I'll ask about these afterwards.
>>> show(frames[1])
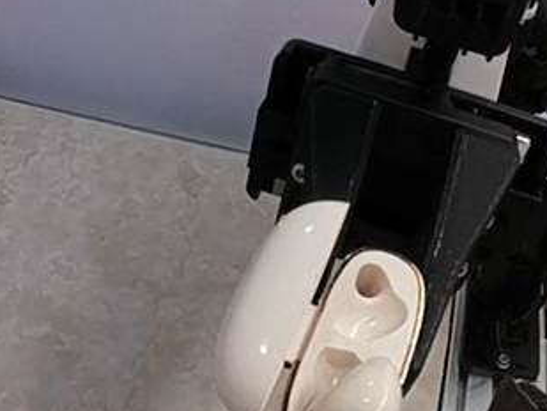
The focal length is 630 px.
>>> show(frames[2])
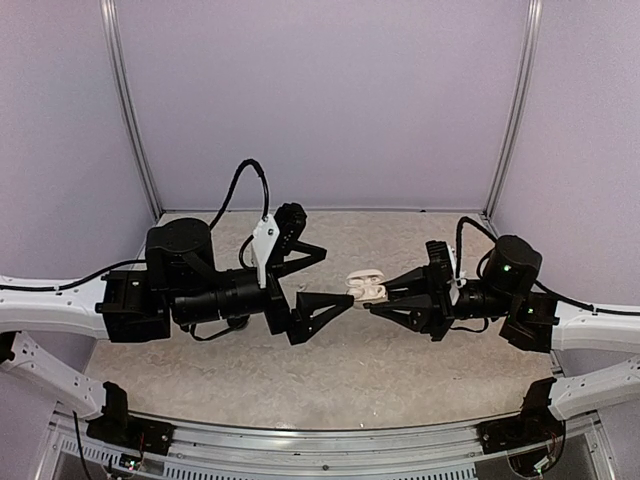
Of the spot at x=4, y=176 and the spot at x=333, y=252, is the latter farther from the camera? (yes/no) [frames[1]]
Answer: no
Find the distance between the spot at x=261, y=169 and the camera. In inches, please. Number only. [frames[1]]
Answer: 8.7
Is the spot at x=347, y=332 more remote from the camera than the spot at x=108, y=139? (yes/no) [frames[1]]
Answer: no
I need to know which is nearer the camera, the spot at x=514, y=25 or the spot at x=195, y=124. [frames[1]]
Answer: spot at x=514, y=25
